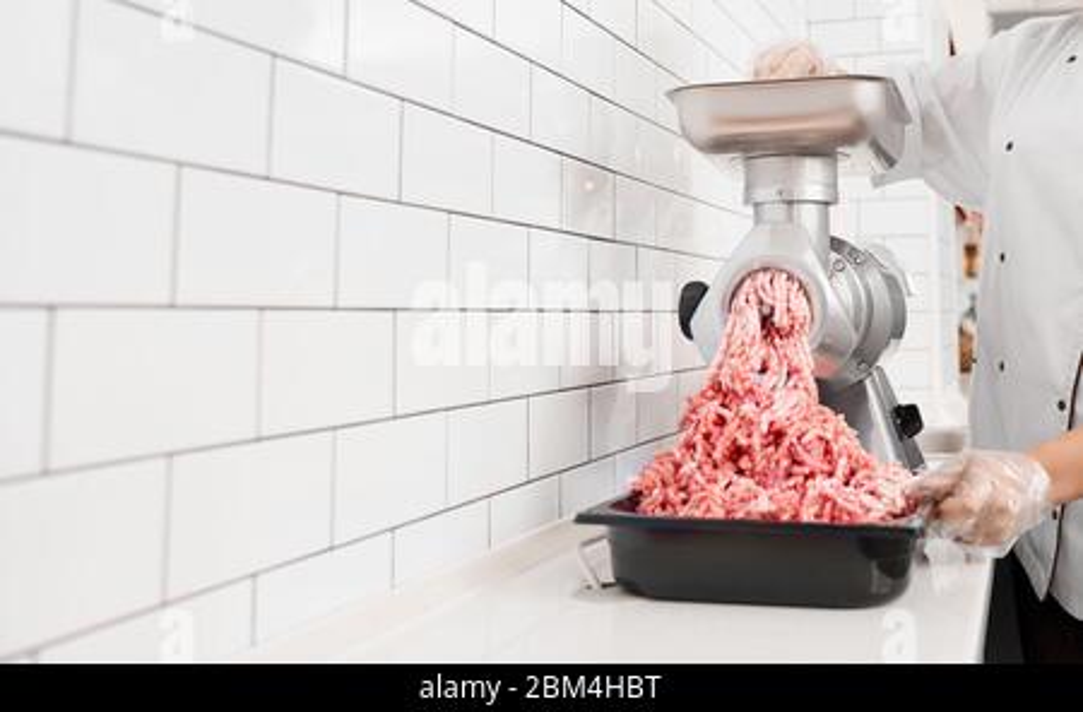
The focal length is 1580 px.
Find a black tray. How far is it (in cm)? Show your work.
Pixel: (756, 559)
Opposite edges: (576, 520), (908, 571)
Size in the image = √((908 − 576)² + (571 − 520)²) = 336 px
Real size ≈ 31.4 cm
Distance = focal length × real size ÷ size in the image = 1580 × 31.4 ÷ 336 = 147.7 cm
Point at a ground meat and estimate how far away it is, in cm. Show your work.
Pixel: (768, 431)
Opposite edges: (737, 292), (792, 520)
Size in the image = √((792 − 737)² + (520 − 292)²) = 235 px
Real size ≈ 24.3 cm
Distance = focal length × real size ÷ size in the image = 1580 × 24.3 ÷ 235 = 163.4 cm
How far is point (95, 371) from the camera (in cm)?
117.4
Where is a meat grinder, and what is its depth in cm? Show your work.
Pixel: (805, 241)
Opposite edges: (766, 82), (882, 458)
Size in the image = √((882 − 766)² + (458 − 82)²) = 393 px
Real size ≈ 43.7 cm
Distance = focal length × real size ÷ size in the image = 1580 × 43.7 ÷ 393 = 175.7 cm
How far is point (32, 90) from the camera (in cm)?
113.1
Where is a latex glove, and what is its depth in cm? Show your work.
Pixel: (985, 499)
Opposite edges: (908, 494), (1048, 496)
Size in the image = √((1048 − 908)² + (496 − 494)²) = 140 px
Real size ≈ 13.7 cm
Distance = focal length × real size ÷ size in the image = 1580 × 13.7 ÷ 140 = 154.6 cm
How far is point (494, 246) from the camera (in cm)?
162.2
